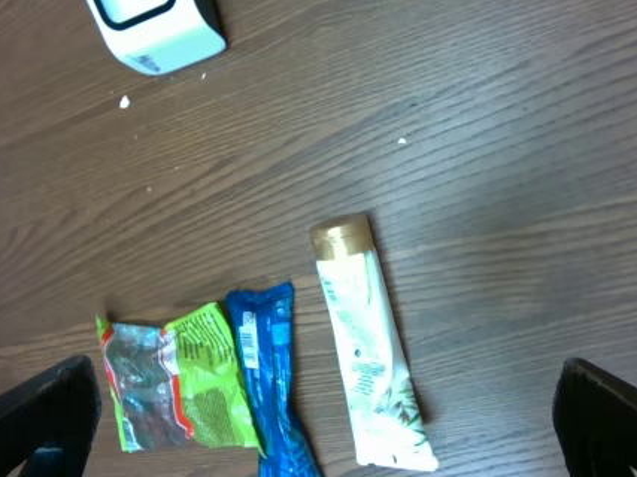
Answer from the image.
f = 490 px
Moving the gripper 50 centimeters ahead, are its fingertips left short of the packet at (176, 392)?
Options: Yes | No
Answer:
No
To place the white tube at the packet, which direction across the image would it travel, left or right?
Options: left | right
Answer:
left
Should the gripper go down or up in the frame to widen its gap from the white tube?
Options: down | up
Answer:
up
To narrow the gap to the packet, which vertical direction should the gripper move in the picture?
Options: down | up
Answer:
down
